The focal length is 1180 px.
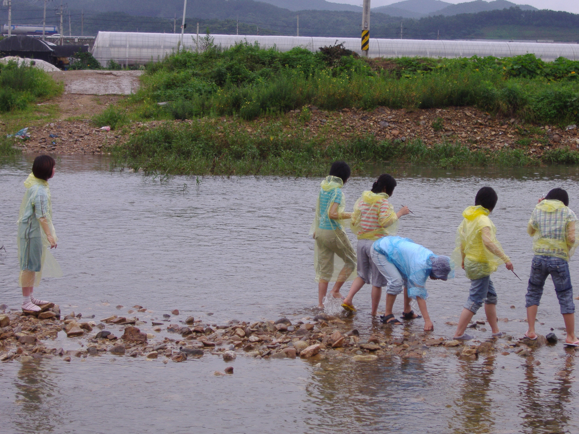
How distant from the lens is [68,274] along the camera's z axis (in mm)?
13969

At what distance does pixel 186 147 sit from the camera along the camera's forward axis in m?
35.0

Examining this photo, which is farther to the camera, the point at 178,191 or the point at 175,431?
the point at 178,191

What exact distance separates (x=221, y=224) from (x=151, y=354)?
10.7 meters

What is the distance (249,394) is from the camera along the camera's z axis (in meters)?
7.97

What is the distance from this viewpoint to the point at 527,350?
9797 millimetres

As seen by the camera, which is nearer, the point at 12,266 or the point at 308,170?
the point at 12,266

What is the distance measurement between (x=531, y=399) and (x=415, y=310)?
3.43 m

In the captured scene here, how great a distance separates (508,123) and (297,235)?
25029 mm

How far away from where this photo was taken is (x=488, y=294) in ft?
34.2

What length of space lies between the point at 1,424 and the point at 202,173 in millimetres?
24466

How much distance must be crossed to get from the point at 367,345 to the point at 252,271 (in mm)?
4860

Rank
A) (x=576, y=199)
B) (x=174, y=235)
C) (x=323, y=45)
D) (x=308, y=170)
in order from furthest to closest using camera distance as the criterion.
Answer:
(x=323, y=45) → (x=308, y=170) → (x=576, y=199) → (x=174, y=235)

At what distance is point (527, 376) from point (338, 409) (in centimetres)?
190

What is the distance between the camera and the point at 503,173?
33594 millimetres

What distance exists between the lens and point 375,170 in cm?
3419

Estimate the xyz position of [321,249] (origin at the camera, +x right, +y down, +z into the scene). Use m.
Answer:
(0.33, 0.34, 12.25)

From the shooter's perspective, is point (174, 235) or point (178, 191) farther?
point (178, 191)

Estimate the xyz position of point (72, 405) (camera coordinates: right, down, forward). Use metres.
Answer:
(-1.38, 1.20, 7.50)

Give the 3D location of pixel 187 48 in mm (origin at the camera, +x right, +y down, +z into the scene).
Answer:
(-5678, -9421, 65687)

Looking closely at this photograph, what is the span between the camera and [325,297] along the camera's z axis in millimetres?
12453

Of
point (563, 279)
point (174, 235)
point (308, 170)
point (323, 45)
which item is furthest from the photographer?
point (323, 45)

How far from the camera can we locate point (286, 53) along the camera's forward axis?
178ft
